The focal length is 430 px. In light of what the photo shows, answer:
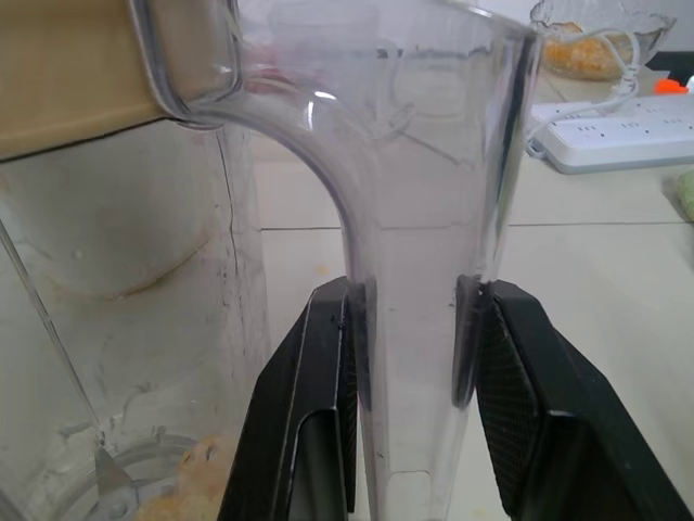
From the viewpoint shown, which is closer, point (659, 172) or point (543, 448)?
point (543, 448)

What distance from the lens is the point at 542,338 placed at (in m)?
0.07

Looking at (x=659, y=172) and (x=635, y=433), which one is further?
(x=659, y=172)

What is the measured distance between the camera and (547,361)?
0.07 m

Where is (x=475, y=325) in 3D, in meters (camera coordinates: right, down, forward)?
(0.022, 0.011, 0.072)

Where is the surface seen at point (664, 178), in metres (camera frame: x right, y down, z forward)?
(0.270, -0.069, 0.357)

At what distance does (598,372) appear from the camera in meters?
0.06

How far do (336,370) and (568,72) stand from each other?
1.903 ft

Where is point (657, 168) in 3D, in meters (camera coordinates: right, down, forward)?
(0.273, -0.080, 0.368)

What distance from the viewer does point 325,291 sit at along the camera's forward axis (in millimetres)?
78

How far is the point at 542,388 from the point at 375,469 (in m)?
0.04

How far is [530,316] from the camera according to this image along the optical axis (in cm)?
7.3

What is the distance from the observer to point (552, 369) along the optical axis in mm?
64

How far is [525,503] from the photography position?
0.207ft

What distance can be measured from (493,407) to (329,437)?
0.03m

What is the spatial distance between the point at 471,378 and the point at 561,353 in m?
0.02

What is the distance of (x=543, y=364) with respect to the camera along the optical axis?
64mm

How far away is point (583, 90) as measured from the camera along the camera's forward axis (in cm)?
48.5
